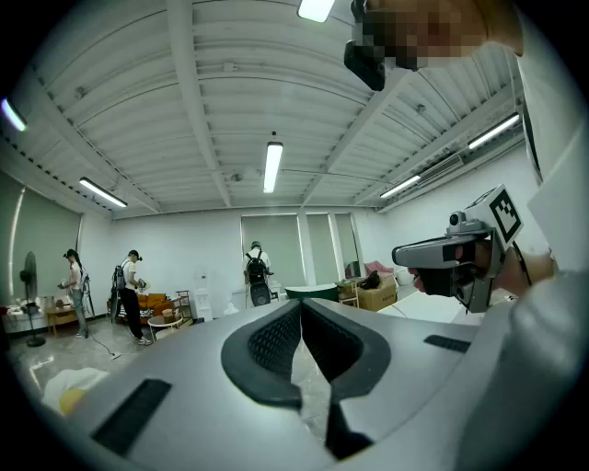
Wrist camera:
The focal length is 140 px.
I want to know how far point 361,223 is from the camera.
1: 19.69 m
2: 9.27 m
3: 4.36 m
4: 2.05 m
3
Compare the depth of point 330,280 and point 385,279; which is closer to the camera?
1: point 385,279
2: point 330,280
1
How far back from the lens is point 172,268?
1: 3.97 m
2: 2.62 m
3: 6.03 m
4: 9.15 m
2
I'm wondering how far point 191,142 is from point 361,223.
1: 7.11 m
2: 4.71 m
2
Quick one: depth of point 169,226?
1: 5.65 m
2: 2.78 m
2
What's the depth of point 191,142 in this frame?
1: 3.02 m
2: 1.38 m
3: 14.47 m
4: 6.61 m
2
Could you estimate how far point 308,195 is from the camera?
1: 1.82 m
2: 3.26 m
2
